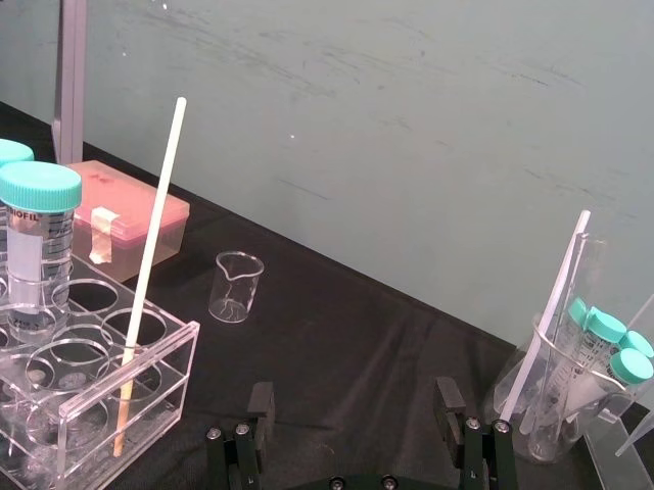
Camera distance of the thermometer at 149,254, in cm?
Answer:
It's roughly 22.0 centimeters from the lens.
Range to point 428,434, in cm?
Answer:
30.4 centimeters.
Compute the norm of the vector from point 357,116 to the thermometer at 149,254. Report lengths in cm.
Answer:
Estimated: 56.4 centimeters.
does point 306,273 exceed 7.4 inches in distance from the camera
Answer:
yep
